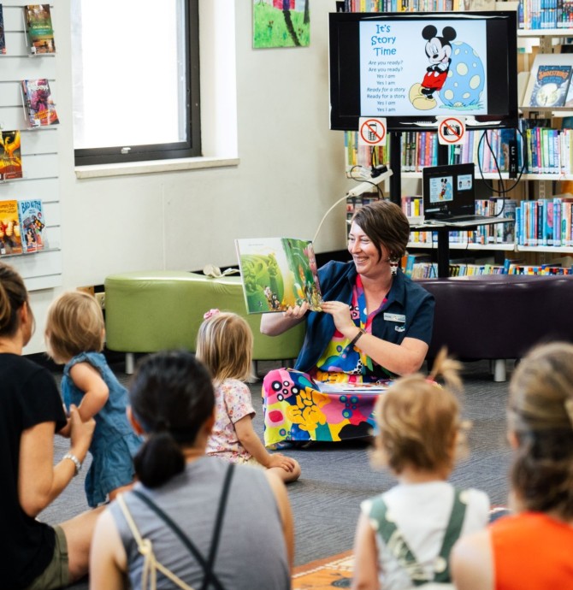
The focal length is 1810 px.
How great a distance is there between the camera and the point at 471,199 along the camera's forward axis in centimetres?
941

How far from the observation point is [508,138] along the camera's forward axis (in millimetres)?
10499

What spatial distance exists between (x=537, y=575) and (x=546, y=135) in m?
7.96

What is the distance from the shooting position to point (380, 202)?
693 centimetres

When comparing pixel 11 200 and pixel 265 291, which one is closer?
pixel 265 291

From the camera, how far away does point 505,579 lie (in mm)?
2580

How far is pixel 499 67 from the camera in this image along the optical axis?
32.0 ft

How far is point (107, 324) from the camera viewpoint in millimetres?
9324

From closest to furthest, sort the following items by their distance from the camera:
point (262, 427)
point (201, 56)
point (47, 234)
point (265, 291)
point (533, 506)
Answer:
1. point (533, 506)
2. point (265, 291)
3. point (262, 427)
4. point (47, 234)
5. point (201, 56)

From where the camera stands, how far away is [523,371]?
8.87 ft

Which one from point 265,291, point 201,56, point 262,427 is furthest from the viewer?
point 201,56

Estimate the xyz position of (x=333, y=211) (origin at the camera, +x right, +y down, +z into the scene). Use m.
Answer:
(0.30, -0.53, 11.60)

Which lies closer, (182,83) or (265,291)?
(265,291)

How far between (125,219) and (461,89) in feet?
6.35

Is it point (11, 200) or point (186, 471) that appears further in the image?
point (11, 200)

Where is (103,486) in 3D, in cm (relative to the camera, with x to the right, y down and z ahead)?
(-51, 53, 503)

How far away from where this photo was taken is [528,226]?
34.5 feet

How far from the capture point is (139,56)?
10.2 m

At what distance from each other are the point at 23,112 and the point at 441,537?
6100 mm

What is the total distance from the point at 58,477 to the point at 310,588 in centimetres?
72

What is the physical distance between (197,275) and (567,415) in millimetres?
6699

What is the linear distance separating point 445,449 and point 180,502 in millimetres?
442

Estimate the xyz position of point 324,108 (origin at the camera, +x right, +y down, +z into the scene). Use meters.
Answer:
(0.24, -1.17, 11.32)
